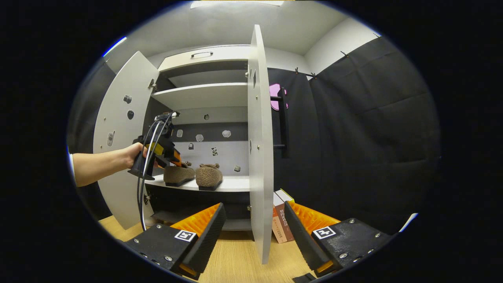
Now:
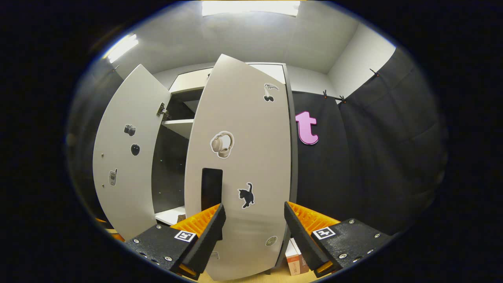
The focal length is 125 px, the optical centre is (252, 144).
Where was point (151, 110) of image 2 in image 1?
[144, 84]
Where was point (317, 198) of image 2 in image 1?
[290, 159]
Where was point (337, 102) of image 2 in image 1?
[308, 78]
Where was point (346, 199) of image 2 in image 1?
[319, 163]
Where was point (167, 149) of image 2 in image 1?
[154, 117]
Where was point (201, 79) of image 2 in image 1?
[185, 59]
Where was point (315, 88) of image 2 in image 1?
[289, 66]
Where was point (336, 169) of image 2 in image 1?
[306, 134]
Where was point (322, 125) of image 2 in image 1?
[292, 96]
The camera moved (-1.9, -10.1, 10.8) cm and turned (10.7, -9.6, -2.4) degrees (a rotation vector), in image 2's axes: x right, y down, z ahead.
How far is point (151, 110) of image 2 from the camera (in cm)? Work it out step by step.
Same point in image 1: (144, 84)
Lens distortion: too large to triangulate
Depth by eye ≈ 32.9 cm
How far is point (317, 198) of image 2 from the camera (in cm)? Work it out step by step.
Same point in image 1: (290, 159)
Lens distortion: too large to triangulate
Depth by eye ≈ 64.8 cm
